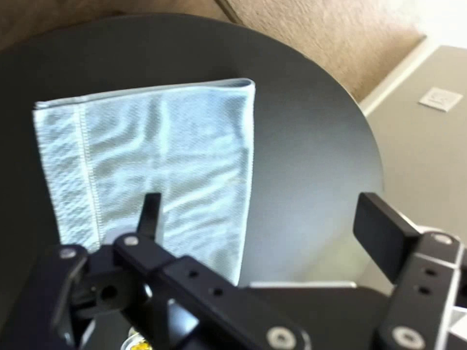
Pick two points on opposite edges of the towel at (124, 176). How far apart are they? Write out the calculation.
Physical span ~ 34.5 cm
Edges: (44, 174), (251, 181)
Span in pixels = sqrt((251 - 44)**2 + (181 - 174)**2) = 207 px
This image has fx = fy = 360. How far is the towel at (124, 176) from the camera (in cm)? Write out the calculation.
Depth = focal length * physical span / span in pixels = 360 * 34.5 / 207 = 60.0 cm
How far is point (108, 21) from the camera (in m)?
0.460
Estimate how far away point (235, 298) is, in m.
0.083
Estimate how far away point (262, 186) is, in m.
0.674
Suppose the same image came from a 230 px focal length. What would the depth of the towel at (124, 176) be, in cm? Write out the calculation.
Depth = focal length * physical span / span in pixels = 230 * 34.5 / 207 = 38.3 cm
